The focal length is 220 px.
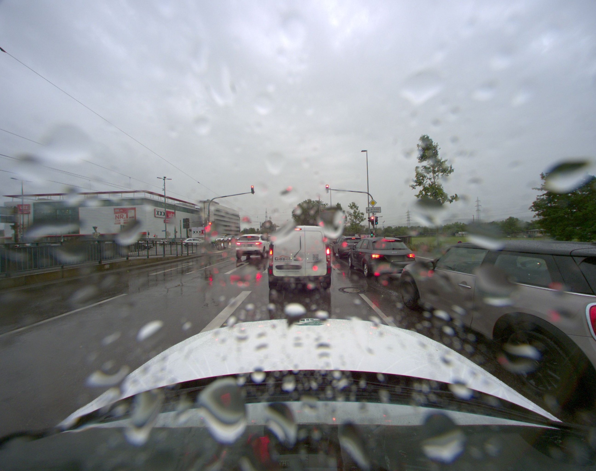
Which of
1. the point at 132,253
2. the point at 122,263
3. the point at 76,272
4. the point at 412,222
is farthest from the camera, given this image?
the point at 412,222

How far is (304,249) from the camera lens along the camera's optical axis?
586cm

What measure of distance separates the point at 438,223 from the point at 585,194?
26.9 metres

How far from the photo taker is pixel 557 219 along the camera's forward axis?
3199 cm

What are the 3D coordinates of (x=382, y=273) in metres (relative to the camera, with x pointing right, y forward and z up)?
(2.56, 7.15, -1.23)

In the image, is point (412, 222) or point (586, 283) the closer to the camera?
point (586, 283)

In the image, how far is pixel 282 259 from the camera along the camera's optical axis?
231 inches

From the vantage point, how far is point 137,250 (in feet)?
37.2

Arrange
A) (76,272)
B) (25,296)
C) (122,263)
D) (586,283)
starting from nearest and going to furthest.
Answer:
(586,283), (25,296), (76,272), (122,263)

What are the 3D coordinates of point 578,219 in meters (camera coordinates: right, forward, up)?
(34.42, 27.75, 1.81)

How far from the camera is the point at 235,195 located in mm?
23381

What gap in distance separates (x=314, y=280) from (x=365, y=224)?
18.8 m

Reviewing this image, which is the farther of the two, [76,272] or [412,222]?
[412,222]

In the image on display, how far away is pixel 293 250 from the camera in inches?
231

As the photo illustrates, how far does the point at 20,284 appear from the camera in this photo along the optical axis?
21.5ft

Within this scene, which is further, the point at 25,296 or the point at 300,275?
the point at 25,296

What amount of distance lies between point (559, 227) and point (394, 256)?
35509 mm

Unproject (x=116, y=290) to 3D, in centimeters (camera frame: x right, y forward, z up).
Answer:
(-846, 1018, -254)

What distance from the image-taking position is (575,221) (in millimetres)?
27147

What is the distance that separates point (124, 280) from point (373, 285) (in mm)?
11114

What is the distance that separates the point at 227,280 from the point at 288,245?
30.8 feet

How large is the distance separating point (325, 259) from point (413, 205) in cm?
1917

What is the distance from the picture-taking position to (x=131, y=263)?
35.4 ft
